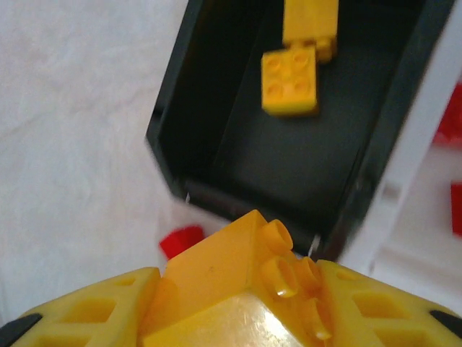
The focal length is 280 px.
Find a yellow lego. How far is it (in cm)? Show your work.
Location: (289, 69)
Endpoints: (262, 82), (316, 80)
Apparent size = √((316 − 262)² + (82 − 80)²) = 54 px
Physical size ≈ 3.1 cm
Distance from the camera = focal length × physical size / apparent size = 280 × 3.1 / 54 = 16.1 cm
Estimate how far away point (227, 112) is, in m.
0.220
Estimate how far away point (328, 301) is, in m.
0.070
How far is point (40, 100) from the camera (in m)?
0.316
